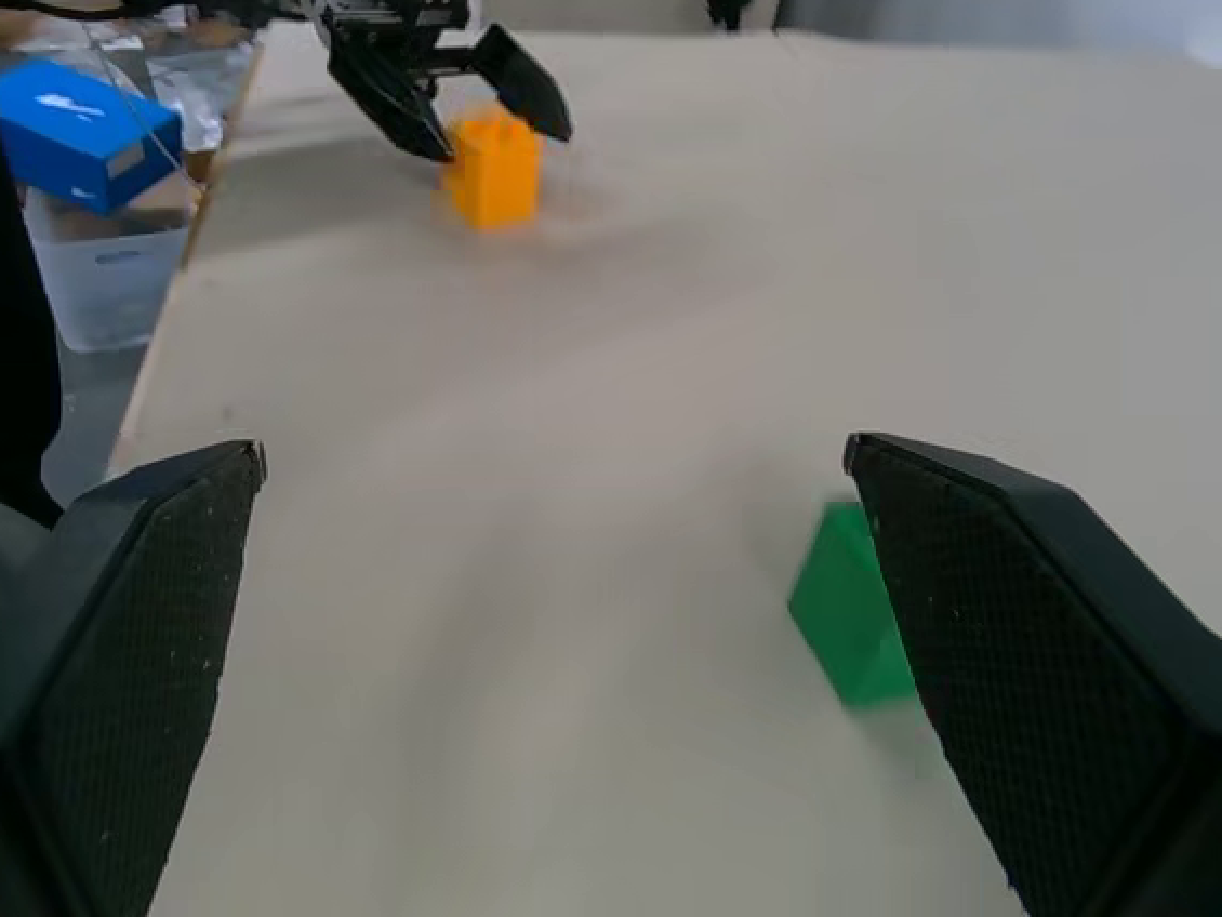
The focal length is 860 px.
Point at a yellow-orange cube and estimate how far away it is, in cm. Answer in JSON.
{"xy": [494, 176], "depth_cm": 38.6}
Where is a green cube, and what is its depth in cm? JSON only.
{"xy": [859, 656], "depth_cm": 18.7}
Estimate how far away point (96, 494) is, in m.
0.079
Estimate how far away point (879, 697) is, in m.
0.191
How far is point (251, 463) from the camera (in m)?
0.101
